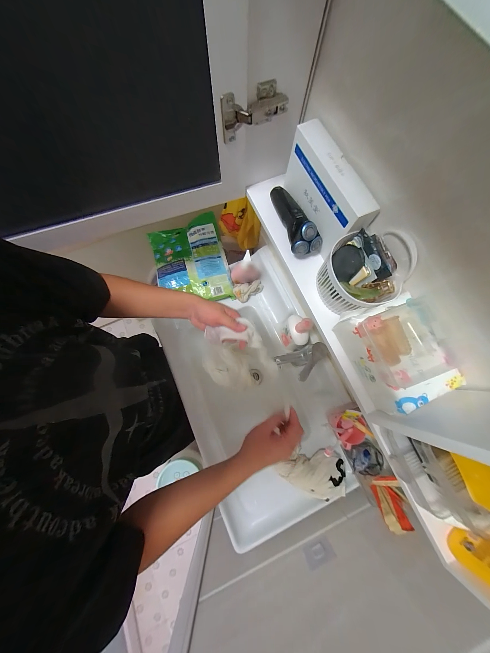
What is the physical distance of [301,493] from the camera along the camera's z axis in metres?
0.60

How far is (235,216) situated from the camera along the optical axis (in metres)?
0.71

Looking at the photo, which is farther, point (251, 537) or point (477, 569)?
point (251, 537)

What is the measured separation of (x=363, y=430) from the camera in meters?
0.54

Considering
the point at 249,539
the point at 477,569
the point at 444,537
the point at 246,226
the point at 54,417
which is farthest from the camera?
the point at 246,226

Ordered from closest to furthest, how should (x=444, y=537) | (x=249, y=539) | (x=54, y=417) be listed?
(x=54, y=417), (x=444, y=537), (x=249, y=539)

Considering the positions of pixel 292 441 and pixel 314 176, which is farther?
pixel 292 441

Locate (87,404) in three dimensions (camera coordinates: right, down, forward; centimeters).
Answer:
(-21.8, 10.9, 28.9)

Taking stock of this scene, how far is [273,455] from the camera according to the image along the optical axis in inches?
15.22

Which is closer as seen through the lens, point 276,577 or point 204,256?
point 276,577

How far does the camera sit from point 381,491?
1.697ft

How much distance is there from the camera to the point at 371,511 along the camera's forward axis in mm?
553

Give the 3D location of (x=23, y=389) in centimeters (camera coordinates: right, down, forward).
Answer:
(-23.8, 6.8, 22.4)

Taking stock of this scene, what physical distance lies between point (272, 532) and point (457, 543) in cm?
43.0

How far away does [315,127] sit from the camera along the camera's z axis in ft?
1.08

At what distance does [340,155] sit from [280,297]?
454 mm

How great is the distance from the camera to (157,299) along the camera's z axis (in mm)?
422

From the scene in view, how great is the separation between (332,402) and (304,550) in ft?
1.21

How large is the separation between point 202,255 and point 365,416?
2.118 feet

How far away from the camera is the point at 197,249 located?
2.369 feet

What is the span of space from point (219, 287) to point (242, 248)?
0.740 feet

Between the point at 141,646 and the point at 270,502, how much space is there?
1.33 metres

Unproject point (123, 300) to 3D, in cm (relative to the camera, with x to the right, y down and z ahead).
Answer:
(-24.1, -5.1, 41.3)
